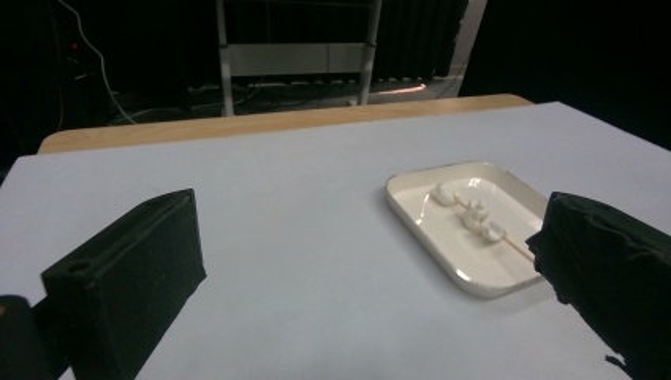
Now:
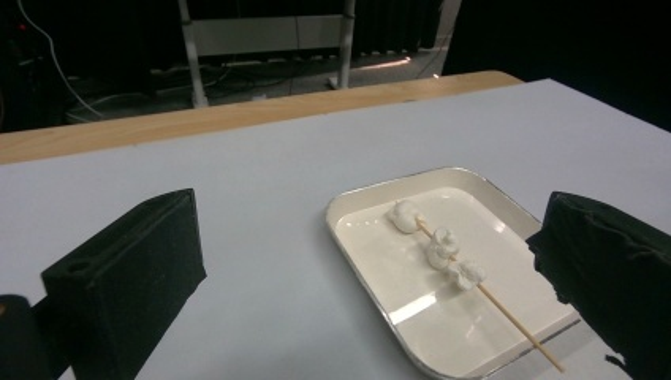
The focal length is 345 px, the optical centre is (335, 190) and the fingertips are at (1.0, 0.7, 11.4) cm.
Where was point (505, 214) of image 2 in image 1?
[526, 200]
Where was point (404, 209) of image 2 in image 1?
[444, 187]
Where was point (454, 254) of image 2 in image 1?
[485, 216]
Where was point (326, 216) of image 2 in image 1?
[387, 190]
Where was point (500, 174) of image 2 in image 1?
[518, 171]
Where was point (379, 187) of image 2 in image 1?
[424, 172]
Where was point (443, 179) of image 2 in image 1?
[473, 170]
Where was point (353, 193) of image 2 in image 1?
[405, 175]
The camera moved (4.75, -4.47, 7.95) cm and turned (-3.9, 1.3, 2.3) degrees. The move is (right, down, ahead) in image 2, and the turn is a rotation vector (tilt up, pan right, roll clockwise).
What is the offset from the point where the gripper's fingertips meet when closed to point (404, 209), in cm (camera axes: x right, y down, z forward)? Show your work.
In image 1: (444, 187)
Lens distortion: small
Corrected for the turn = (444, 187) rotated by (3.9, -1.3, -2.3) degrees = (435, 159)
Shift in y = 159 - 209 = -50 px
Pixels from centre = 159 - 190 = -31 px
Depth = (focal length * move down - pixels from centre * move ahead) / shift = (345 * (-4.47) - (-31) * 7.95) / (-50) = (-1542.15 - (-246.45)) / (-50) = -1295.7 / (-50) = 25.9 cm
Right of the camera = (x - centre x) * depth / focal length = (404 - 335) * 25.9 / 345 = 5.2 cm
Down from the camera = (y - centre y) * depth / focal length = (209 - 190) * 25.9 / 345 = 1.4 cm
Offset = (right, down, depth) - fingertips = (5.2, 1.4, 25.9) - (1.0, 0.7, 11.4) = (4.2, 0.7, 14.5) cm
Between the fingers? no
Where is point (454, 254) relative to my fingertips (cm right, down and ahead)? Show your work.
In image 1: (485, 216)
Lens distortion: small
Corrected for the turn = (485, 216) rotated by (3.9, -1.3, -2.3) degrees = (476, 187)
Shift in y = 187 - 254 = -67 px
Pixels from centre = 187 - 190 = -3 px
Depth = (focal length * move down - pixels from centre * move ahead) / shift = (345 * (-4.47) - (-3) * 7.95) / (-67) = (-1542.15 - (-23.85)) / (-67) = -1518.3 / (-67) = 22.7 cm
Right of the camera = (x - centre x) * depth / focal length = (454 - 335) * 22.7 / 345 = 7.8 cm
Down from the camera = (y - centre y) * depth / focal length = (254 - 190) * 22.7 / 345 = 4.2 cm
Offset = (right, down, depth) - fingertips = (7.8, 4.2, 22.7) - (1.0, 0.7, 11.4) = (6.8, 3.5, 11.3) cm
Between the fingers? no
